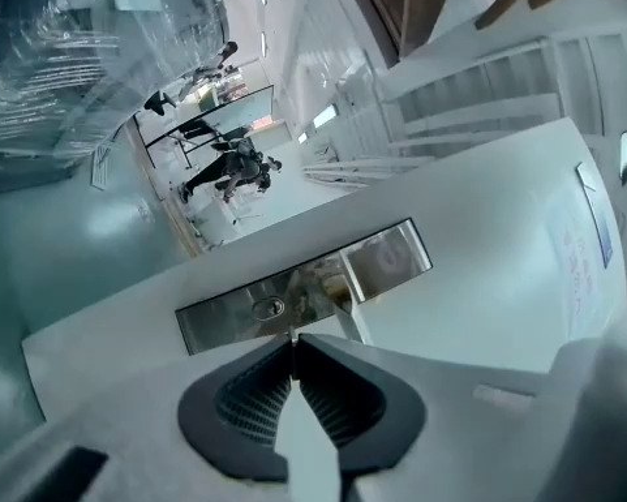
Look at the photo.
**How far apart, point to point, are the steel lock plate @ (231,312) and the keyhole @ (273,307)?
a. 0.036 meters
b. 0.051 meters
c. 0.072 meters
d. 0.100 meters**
b

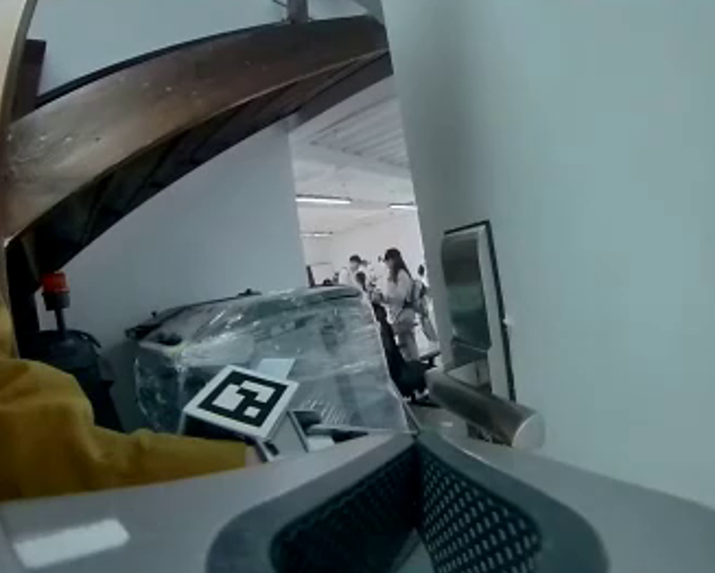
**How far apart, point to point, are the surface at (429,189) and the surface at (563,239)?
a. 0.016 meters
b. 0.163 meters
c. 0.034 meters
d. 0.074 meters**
b

